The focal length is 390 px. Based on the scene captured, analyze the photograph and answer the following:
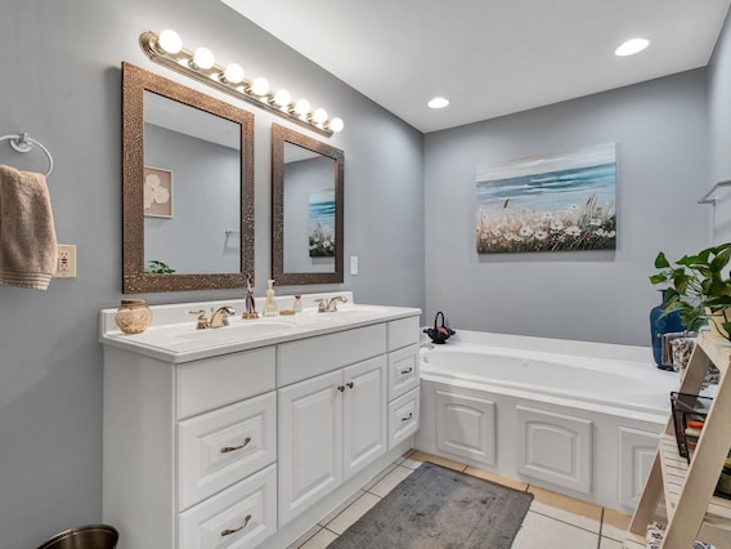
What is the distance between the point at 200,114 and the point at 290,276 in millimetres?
912

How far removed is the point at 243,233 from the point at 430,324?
209 centimetres

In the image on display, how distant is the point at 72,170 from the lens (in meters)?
1.34

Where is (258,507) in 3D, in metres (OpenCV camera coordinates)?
(-0.38, 0.82, 1.38)

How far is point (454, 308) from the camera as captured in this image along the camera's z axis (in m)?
3.39

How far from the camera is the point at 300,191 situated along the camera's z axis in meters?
2.24

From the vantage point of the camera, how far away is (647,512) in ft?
4.24

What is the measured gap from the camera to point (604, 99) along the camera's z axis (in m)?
2.77

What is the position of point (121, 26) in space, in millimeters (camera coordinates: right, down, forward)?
(-931, -945, 1466)

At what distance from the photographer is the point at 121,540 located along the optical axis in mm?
1332

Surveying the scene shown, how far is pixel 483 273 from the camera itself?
3.25 meters

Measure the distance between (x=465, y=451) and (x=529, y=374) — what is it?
2.76 ft

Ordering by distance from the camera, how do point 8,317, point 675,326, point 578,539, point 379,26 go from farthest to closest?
point 675,326, point 379,26, point 578,539, point 8,317

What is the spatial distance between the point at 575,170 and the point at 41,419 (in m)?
3.27

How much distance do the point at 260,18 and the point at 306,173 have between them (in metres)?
0.79

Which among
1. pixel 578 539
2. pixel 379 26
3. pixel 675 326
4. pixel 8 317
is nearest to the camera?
pixel 8 317

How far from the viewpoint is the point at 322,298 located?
7.77 feet

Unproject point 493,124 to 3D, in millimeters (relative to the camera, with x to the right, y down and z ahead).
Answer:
(1040, -1222, 3194)

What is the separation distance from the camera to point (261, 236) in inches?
79.9

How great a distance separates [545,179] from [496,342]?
1306 mm

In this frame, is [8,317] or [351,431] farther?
[351,431]

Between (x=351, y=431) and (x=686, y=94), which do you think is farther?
(x=686, y=94)
